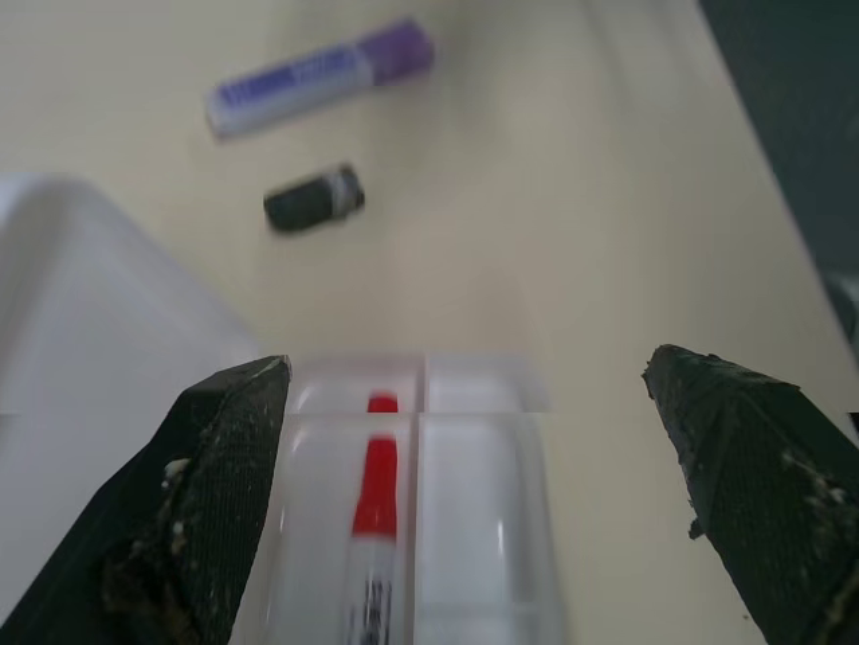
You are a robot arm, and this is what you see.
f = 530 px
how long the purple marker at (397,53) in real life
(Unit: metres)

Measured end to end, the purple marker at (397,53) is approximately 0.112 m.

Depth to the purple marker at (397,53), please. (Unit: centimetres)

The purple marker at (397,53) appears at a camera distance of 25.1 cm.

